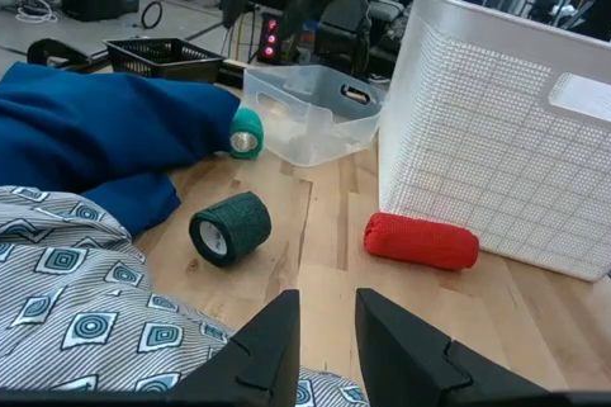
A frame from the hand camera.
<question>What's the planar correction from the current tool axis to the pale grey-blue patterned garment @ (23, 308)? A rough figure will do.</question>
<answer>Left: 12 cm, then down: 3 cm.</answer>
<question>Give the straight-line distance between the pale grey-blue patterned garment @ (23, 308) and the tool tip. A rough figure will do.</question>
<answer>Roughly 13 cm.</answer>
